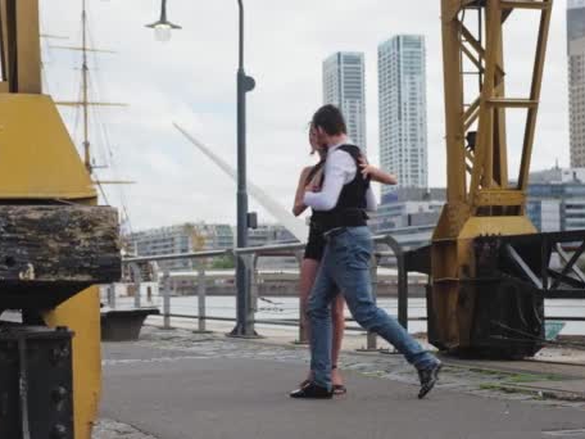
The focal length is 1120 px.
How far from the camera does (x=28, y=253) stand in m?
2.52

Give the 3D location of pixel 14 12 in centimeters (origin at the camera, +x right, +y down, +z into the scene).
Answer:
(-74, -55, 298)

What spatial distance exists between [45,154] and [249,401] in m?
4.17

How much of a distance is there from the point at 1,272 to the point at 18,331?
310 mm

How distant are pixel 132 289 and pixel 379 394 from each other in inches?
588

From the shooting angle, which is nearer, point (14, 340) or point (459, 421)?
point (14, 340)

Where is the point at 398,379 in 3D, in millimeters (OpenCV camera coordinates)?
(733, 1106, 7748)

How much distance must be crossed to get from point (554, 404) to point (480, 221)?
165 inches

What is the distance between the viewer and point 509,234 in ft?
33.0

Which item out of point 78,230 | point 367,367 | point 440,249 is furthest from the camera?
point 440,249

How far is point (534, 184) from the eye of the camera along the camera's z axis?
67529 mm

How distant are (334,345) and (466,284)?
3.12m

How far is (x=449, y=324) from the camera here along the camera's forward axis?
33.4ft

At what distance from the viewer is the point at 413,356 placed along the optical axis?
21.9 ft

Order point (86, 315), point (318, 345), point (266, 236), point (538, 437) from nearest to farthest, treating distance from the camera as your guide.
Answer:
point (86, 315) → point (538, 437) → point (318, 345) → point (266, 236)

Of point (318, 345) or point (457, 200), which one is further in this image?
point (457, 200)

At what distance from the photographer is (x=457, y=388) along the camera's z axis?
7.26 m

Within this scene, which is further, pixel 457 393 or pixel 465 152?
pixel 465 152

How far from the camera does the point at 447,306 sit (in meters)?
10.3

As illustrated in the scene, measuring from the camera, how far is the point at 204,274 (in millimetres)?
15979

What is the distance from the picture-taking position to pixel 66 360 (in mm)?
2792

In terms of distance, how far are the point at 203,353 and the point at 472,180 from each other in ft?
10.2

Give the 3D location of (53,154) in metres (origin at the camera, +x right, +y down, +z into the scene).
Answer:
(-0.59, -0.16, 2.77)
